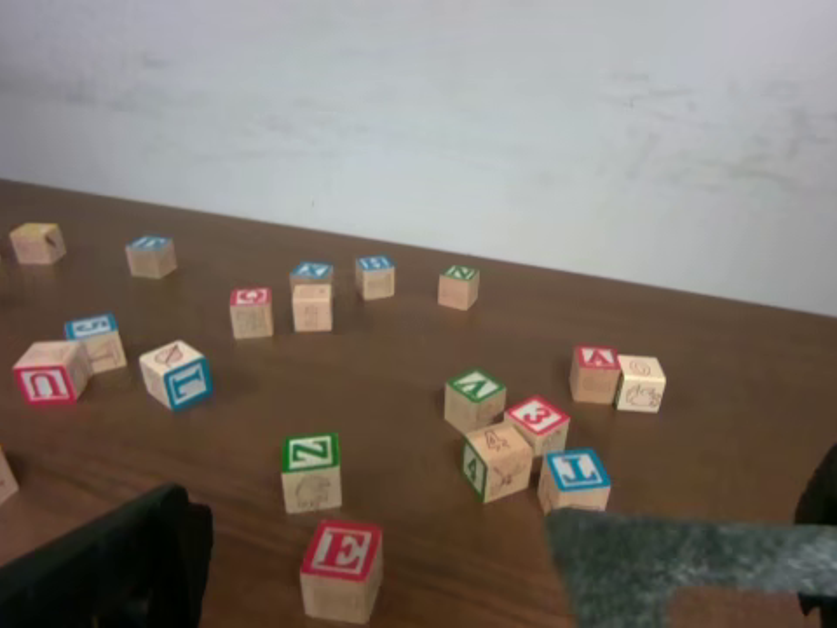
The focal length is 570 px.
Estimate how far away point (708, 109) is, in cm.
52.8
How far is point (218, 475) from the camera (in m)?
0.332
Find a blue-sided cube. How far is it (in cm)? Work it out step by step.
Location: (576, 485)
Edges: (540, 480), (608, 478)
Apparent size = √((608 - 540)² + (480 - 478)²) = 68 px
True size ≈ 3.7 cm
Distance from the camera = focal length × true size / apparent size = 570 × 3.7 / 68 = 31.0 cm
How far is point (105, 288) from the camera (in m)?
0.520
